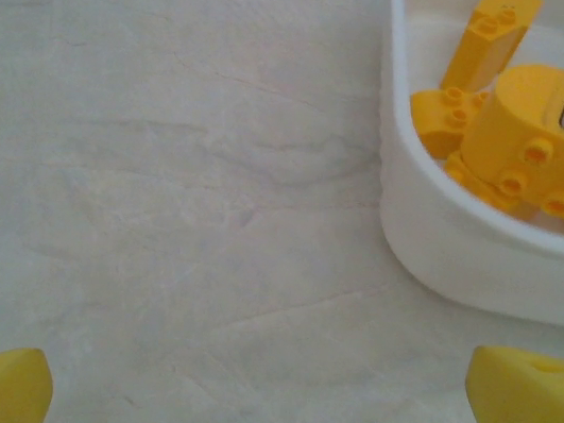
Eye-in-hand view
[request] Between the white tray seen at x=451, y=249 and the surface at x=330, y=138, which is further from where the shot was taken?
[reply] The surface at x=330, y=138.
[request] i need the depth for the yellow bricks seen at x=531, y=132
Give it in inches.
[reply] 5.6 inches.
[request] What distance separates the surface at x=107, y=330 from the camera, in inches?
[reply] 6.1 inches.
[request] What distance is there between the surface at x=510, y=75 and the white tray seen at x=451, y=249, in inches?
[reply] 2.8 inches.
